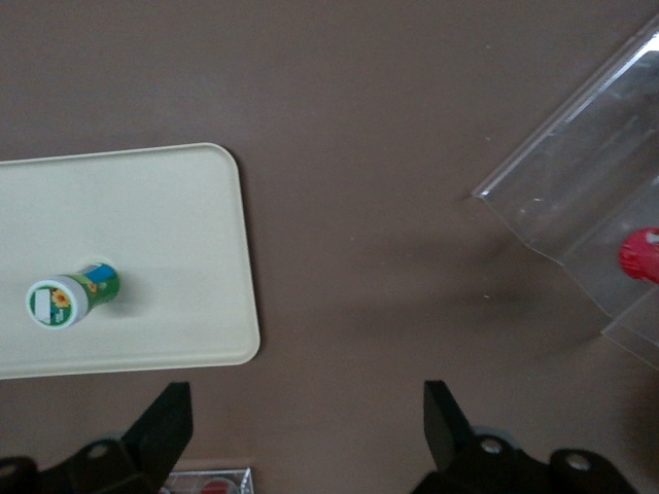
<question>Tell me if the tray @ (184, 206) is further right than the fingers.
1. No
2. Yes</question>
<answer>1. No</answer>
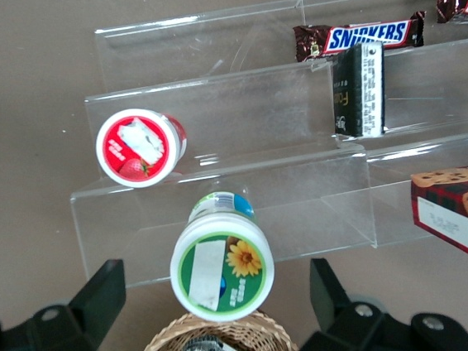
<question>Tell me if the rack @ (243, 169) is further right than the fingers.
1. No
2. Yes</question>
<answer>2. Yes</answer>
